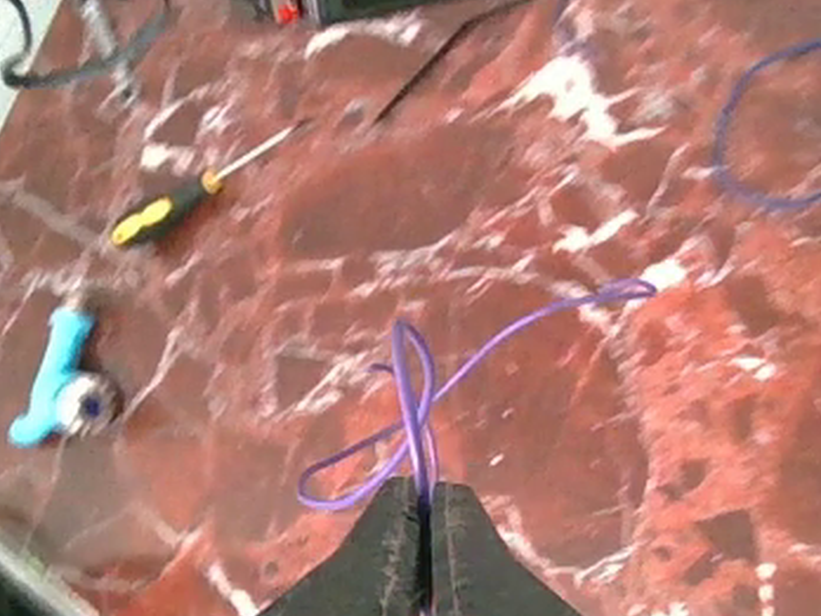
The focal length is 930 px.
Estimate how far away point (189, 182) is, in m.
0.611
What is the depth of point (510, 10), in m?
0.535
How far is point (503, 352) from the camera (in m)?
0.488
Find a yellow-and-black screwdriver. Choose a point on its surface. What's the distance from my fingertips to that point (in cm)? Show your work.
Where the fingertips would meet: pixel (399, 492), depth ≈ 14.9 cm
Yellow-and-black screwdriver: pixel (154, 218), depth ≈ 60.8 cm
Forward = object depth - fingertip depth = 60.8 - 14.9 = 45.9 cm
Right of the fingertips ≈ -17.9 cm
Down from the fingertips ≈ -12.4 cm
Total distance = √(forward² + right² + down²) = √(45.9² + (-17.9)² + (-12.4)²) = 50.8 cm
